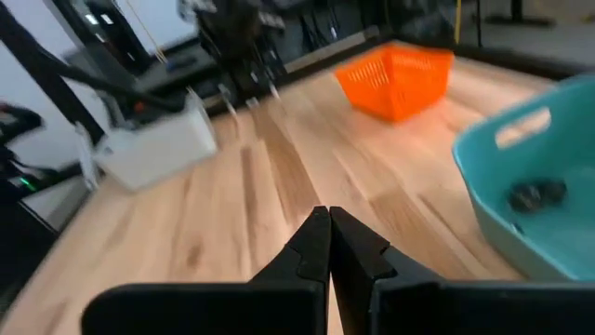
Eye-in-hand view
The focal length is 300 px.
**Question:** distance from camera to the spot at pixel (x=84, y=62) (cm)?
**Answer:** 242.8 cm

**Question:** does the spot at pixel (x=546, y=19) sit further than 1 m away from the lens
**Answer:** yes

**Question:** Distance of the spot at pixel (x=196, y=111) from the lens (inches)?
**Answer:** 19.7 in

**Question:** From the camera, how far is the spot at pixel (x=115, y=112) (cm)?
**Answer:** 249.3 cm

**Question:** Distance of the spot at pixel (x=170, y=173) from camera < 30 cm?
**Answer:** no

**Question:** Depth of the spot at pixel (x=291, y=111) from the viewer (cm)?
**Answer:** 58.4 cm

